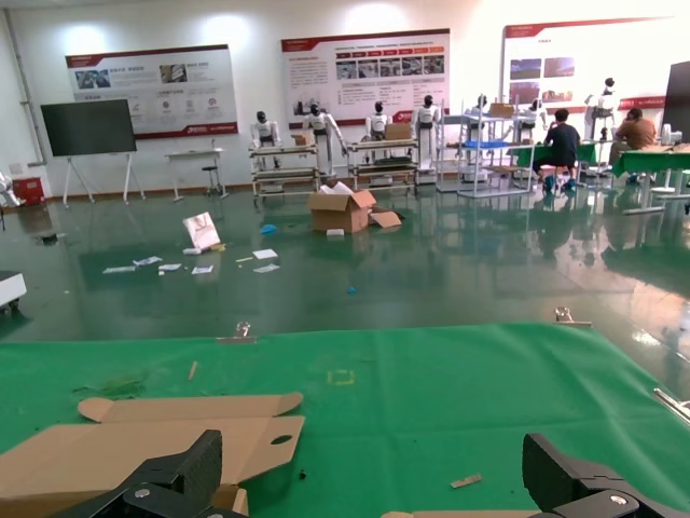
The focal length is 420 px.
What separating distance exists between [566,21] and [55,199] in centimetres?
821.4

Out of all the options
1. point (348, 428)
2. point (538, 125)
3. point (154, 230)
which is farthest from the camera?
point (538, 125)

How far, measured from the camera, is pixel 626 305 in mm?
2721

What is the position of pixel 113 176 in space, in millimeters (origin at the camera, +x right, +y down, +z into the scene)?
(-3619, -1321, 6496)

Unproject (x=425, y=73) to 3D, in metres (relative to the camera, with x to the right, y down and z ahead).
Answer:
(1.185, -2.853, 6.393)

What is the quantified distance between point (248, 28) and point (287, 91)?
3.274 ft

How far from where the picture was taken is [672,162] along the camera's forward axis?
11.859 ft

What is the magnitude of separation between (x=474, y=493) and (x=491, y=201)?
228.78 inches

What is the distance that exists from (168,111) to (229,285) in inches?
167.25

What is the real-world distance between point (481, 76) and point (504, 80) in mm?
350

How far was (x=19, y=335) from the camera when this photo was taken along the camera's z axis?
100.55 inches

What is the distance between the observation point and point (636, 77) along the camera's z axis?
6.061m

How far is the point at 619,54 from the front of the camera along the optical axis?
595.7cm

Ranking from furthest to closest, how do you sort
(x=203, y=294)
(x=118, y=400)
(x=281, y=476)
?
(x=203, y=294) > (x=118, y=400) > (x=281, y=476)

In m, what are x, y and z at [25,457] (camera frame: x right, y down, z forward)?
(-0.345, 0.209, 0.447)

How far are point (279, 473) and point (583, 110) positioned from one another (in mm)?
7187

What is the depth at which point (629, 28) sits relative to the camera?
19.236 ft

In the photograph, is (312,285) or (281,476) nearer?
(281,476)

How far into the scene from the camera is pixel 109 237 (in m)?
4.729

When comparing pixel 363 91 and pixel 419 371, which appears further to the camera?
pixel 363 91

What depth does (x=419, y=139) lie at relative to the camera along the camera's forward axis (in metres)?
6.645

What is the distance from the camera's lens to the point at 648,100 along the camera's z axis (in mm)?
6226

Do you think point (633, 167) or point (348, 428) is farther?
point (633, 167)
